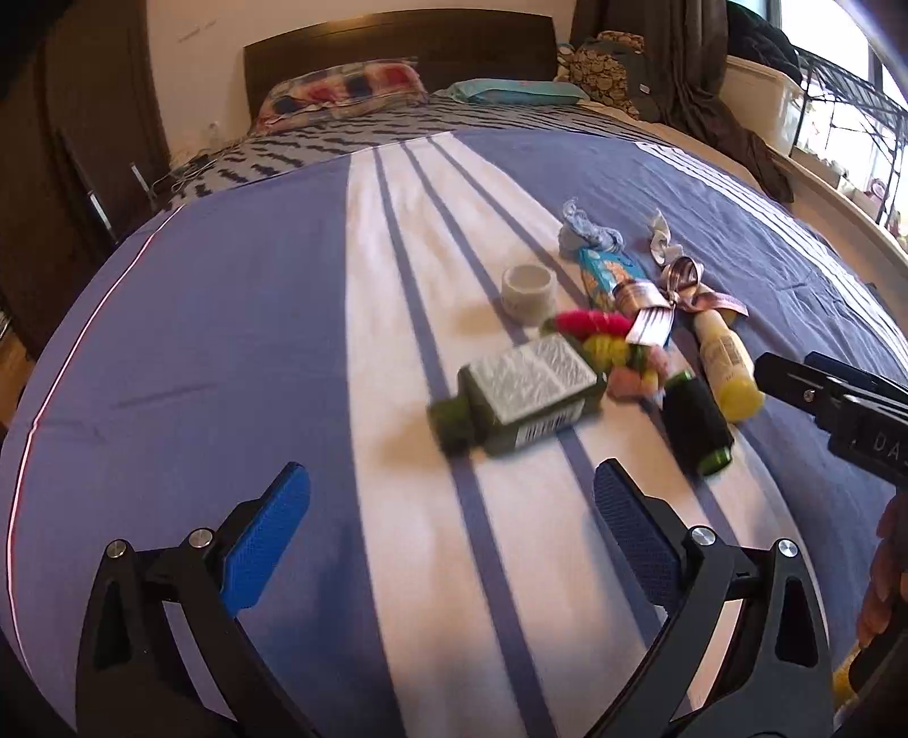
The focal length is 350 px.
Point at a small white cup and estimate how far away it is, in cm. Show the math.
Pixel: (529, 293)
Opposite edges: (500, 295), (555, 295)
Size in the image = 555 - 500 = 55 px
Real size ≈ 3.1 cm
Distance = focal length * real size / size in the image = 350 * 3.1 / 55 = 19.7 cm
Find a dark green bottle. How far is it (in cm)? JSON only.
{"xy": [520, 395], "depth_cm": 13.7}
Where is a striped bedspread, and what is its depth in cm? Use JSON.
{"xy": [227, 352], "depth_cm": 19.8}
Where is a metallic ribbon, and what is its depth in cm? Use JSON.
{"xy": [676, 290], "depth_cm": 19.4}
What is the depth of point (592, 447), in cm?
14.4
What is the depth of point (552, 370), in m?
0.145
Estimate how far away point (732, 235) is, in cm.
31.1
